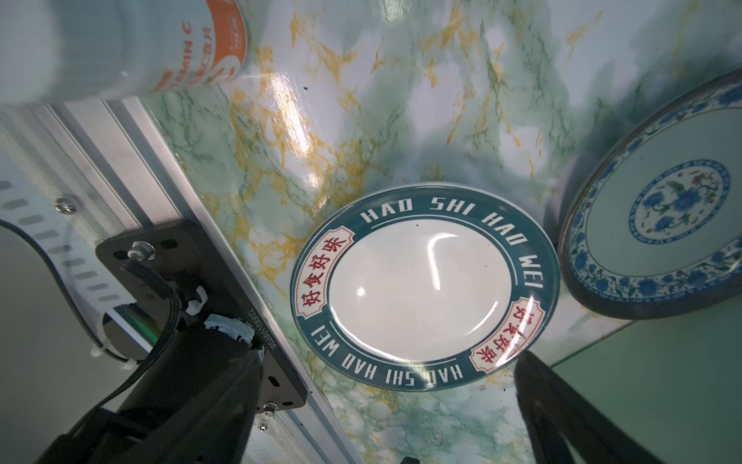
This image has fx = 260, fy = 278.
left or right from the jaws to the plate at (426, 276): right
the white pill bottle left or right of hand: left
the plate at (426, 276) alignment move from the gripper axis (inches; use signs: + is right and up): +1.3, -1.4
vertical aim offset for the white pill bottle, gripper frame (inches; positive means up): +3.7
